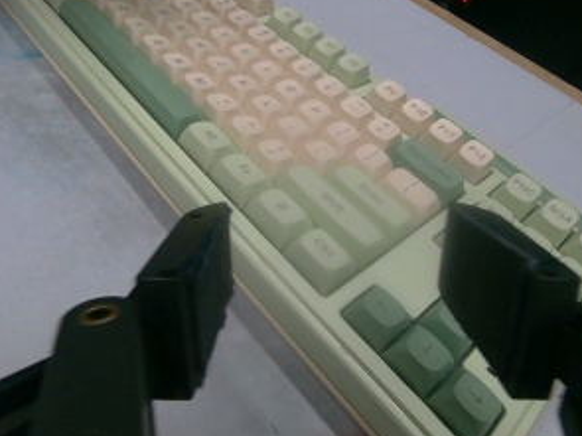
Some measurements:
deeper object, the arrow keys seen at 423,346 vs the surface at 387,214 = The surface at 387,214
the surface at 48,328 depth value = 14.1 centimetres
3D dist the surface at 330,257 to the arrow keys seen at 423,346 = 4.2 centimetres
